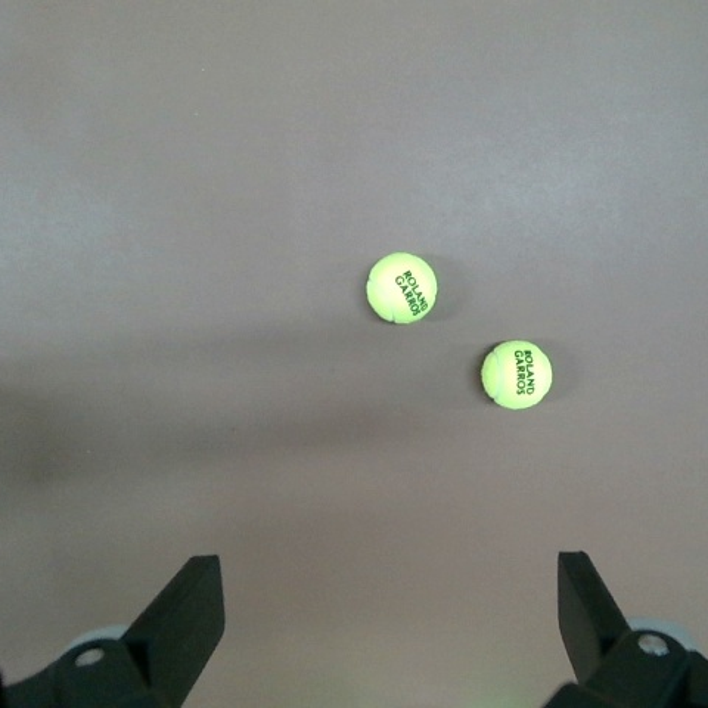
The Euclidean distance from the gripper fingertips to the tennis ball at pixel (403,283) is three hundred ninety-two millimetres.
